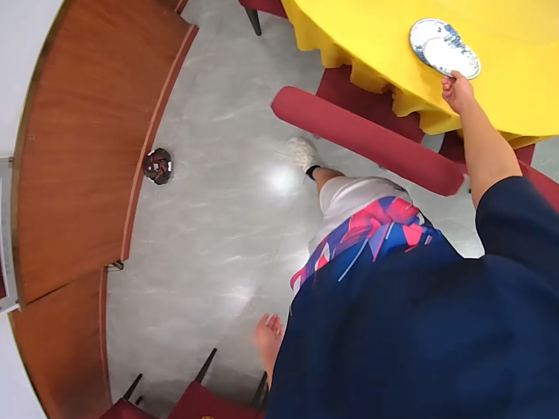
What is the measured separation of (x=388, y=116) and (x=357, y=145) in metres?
0.516

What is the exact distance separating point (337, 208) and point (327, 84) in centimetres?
50.6

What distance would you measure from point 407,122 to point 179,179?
1234 mm

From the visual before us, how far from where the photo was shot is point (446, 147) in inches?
36.66

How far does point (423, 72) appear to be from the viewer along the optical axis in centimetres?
61.3

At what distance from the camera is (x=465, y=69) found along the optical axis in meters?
0.540

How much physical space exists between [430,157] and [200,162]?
129.9cm

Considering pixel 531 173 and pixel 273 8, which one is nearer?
pixel 531 173

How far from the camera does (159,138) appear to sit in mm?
1552

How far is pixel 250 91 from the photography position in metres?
1.479

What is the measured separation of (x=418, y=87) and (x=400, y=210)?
357 mm

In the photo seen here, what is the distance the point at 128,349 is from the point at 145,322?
41.4 centimetres

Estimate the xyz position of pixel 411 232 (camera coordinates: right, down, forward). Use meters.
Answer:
(0.203, 0.037, 0.404)

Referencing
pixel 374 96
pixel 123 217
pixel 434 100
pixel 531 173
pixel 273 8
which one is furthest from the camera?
pixel 123 217

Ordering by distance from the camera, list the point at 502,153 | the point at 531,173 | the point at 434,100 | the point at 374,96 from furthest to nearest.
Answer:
the point at 374,96 → the point at 434,100 → the point at 531,173 → the point at 502,153

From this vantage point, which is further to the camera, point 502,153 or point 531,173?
point 531,173

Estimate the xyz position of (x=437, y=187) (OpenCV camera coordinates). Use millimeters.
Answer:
(302, -41, 484)

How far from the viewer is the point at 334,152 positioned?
129.3cm

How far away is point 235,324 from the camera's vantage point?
168.1 centimetres

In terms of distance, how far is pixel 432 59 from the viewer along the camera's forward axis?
0.550 meters

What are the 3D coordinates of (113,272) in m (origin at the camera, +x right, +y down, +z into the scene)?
(-1.208, 0.461, 1.770)

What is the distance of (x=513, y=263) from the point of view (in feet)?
0.526

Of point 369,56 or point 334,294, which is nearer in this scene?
point 334,294
